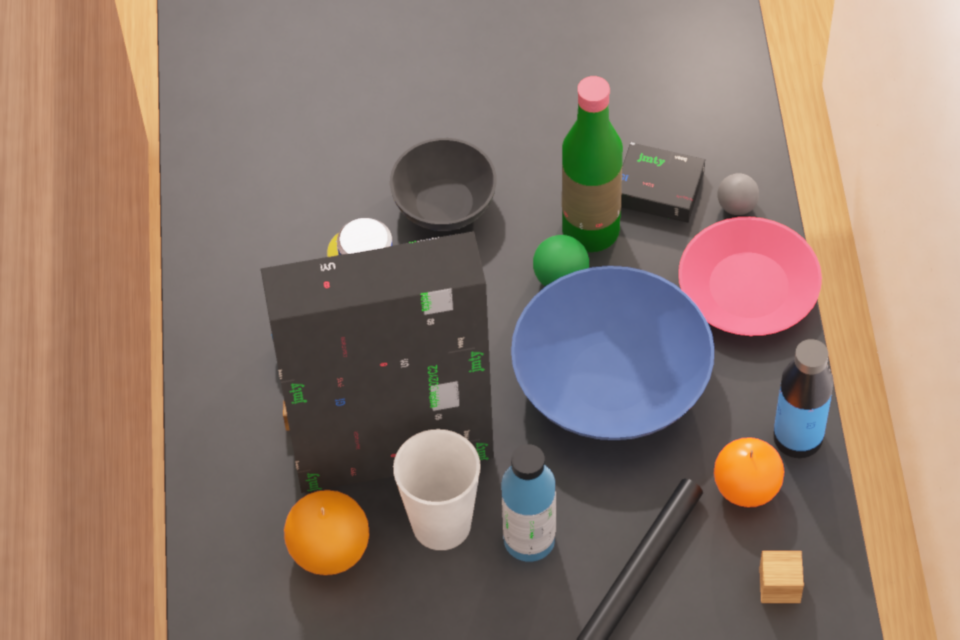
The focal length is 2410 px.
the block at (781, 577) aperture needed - 0.04 m
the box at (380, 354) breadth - 0.19 m
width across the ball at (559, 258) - 0.05 m
